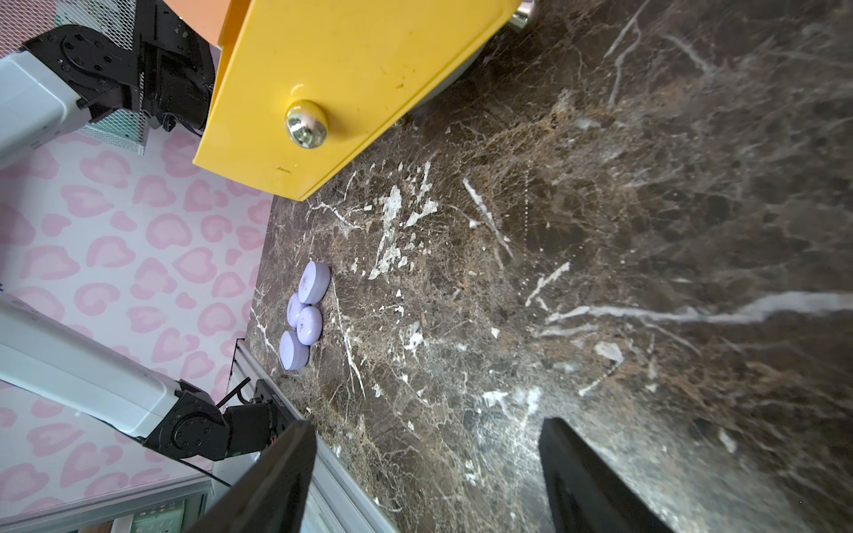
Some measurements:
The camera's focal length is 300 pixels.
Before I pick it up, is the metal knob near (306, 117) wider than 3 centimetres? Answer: No
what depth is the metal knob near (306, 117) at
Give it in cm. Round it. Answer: 15 centimetres
